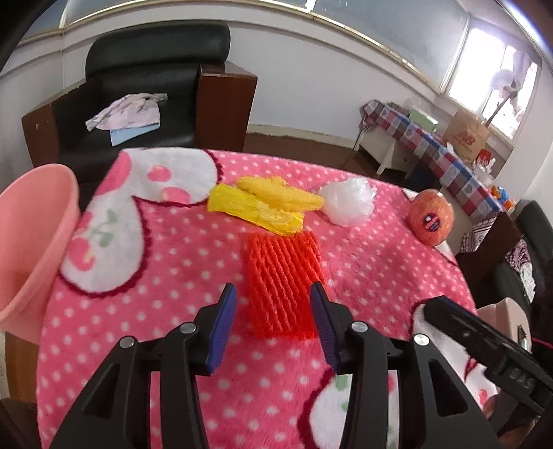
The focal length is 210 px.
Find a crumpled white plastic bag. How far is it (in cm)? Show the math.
Position in the image: (347, 202)
Opposite edges: (344, 180), (353, 226)
Size in pixels = sqrt((353 - 344)**2 + (226 - 180)**2) = 47 px
True size ~ 5.1 cm
Depth = focal length * true size / size in pixels = 210 * 5.1 / 47 = 22.8 cm
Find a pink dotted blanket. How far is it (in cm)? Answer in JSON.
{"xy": [180, 262], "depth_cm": 16.6}
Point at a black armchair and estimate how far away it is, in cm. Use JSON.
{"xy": [138, 86], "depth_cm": 68.6}
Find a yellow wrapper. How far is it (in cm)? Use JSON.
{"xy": [255, 210], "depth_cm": 19.6}
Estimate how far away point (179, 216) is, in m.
0.193
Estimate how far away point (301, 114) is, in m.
1.414
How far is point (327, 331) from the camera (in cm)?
8.4
